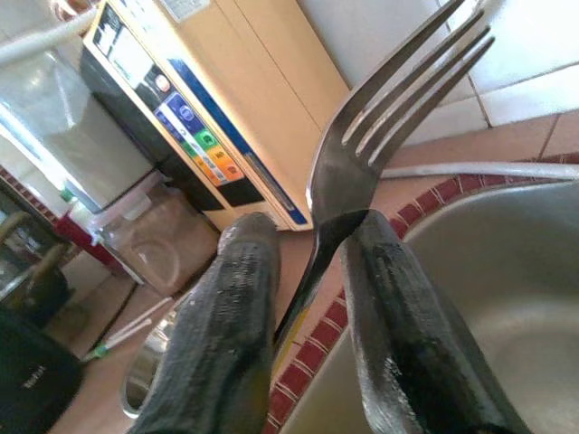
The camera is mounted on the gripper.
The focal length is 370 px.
Could you estimate how far pixel <57, 114> is from the camera? Answer in a sentence. The distance from the camera to pixel <57, 114> is 449 mm.
quick check: pixel <157, 133> or pixel <374, 166> closer to cam? Answer in a sentence. Of pixel <374, 166> and pixel <157, 133>, the one nearer the lens is pixel <374, 166>.
In three-dimensional space, how far apart are the fork located at <362, 173> and pixel <176, 146>? Answer in a sentence. Taking depth into account, the fork located at <362, 173> and pixel <176, 146> are 340 mm apart.
How far does the fork located at <362, 173> lie from the point of view of this shot? Answer in a sentence. The range from the camera to the fork located at <362, 173> is 96 mm.
What distance is there between pixel <57, 114> and pixel <110, 250>? Answer in a sentence. The distance separating pixel <57, 114> and pixel <110, 250> is roughly 184 mm.
Tell me how far into the scene pixel <262, 32> sits, measured from the camera. Answer in a sentence. The distance from the camera to pixel <262, 32> is 326 mm.
